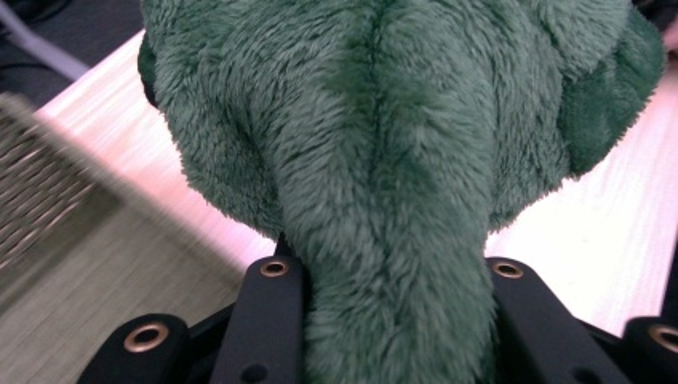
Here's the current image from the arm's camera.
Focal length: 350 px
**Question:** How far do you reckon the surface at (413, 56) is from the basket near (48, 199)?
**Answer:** 34 cm.

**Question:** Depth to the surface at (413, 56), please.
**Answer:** 7 cm.

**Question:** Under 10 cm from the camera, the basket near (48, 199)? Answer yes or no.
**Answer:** No.

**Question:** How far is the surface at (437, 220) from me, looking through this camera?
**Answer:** 7 cm.

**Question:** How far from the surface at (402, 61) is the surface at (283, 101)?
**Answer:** 3 cm.

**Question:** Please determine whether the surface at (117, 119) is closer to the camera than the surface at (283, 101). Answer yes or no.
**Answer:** No.

